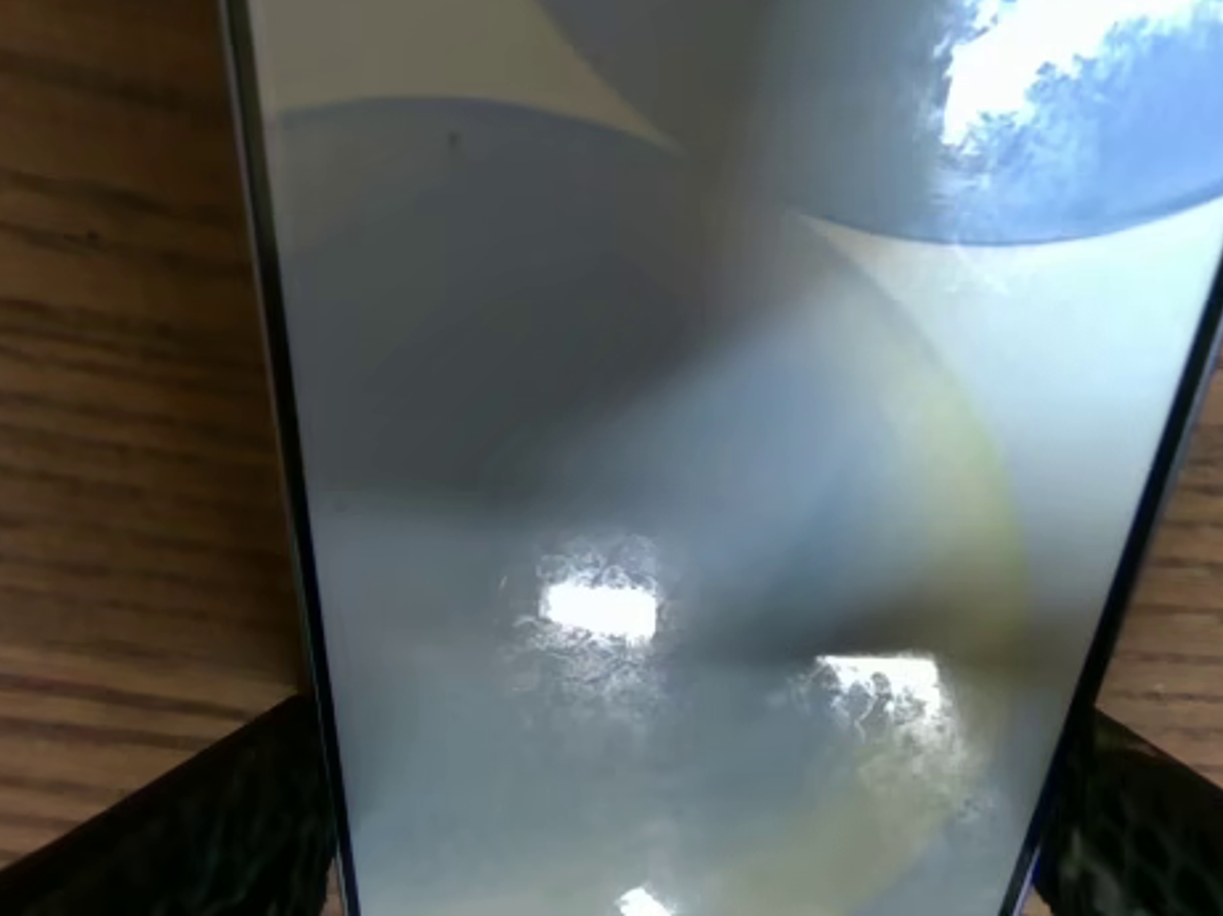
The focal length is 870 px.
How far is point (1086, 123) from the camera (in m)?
0.06
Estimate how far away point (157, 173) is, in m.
0.07
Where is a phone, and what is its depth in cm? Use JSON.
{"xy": [757, 240], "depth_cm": 6.5}
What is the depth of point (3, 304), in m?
0.08
